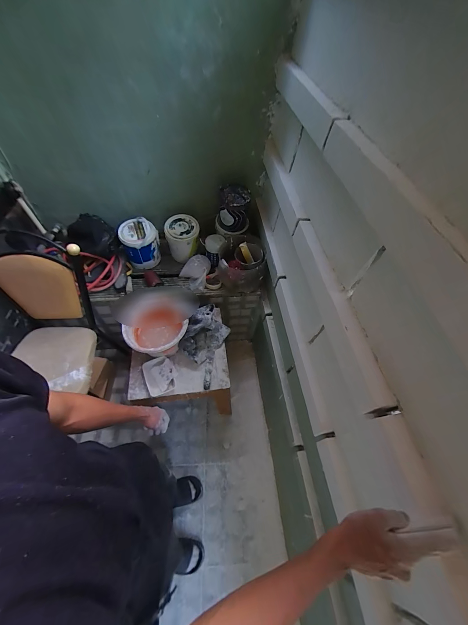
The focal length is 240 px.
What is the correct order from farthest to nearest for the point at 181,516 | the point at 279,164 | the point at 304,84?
the point at 181,516 → the point at 279,164 → the point at 304,84

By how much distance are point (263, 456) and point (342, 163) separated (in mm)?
1355

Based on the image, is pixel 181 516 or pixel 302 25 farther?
pixel 181 516

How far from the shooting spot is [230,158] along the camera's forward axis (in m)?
1.176

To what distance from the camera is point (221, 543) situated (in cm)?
113.8

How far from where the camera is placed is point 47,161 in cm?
117.7

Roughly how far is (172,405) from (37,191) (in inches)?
52.32

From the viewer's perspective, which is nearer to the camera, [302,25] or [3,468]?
[3,468]

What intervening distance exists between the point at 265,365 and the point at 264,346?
5.37 inches

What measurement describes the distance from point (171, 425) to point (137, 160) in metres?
1.364

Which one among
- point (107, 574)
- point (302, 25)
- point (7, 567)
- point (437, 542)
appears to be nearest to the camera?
point (7, 567)

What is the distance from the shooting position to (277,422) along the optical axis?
1.355m

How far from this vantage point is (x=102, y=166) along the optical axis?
1.168 meters

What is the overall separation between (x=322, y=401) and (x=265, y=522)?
86.0cm

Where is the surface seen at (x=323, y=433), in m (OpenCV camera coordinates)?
(0.266, 0.357, 0.725)

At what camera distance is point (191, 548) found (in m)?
1.105

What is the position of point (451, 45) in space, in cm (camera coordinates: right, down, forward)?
(30.0, -36.7, 33.7)

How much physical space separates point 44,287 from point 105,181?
2.035 feet

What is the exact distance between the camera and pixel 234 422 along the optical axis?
1407 millimetres

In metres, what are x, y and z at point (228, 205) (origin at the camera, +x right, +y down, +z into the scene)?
(-0.024, -0.476, 1.086)

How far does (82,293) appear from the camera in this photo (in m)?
1.214

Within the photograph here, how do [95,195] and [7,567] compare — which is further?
[95,195]

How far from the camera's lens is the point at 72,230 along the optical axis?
1262 millimetres
